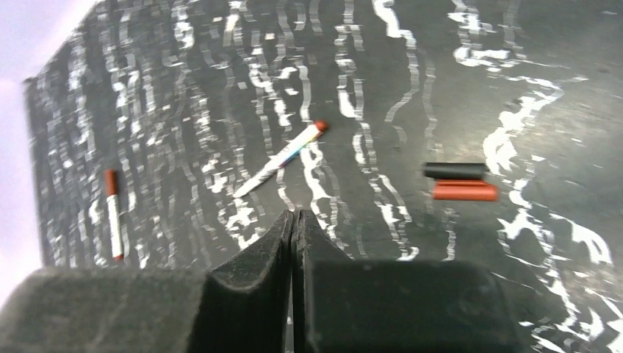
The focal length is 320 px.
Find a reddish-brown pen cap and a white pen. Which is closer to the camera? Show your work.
Reddish-brown pen cap: at (109, 174), depth ≈ 49.6 cm
White pen: at (317, 128), depth ≈ 28.8 cm
Compare the depths: 28.8 < 49.6
Answer: white pen
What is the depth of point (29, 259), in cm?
67.0
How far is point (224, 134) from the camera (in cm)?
36.5
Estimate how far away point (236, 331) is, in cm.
5.3
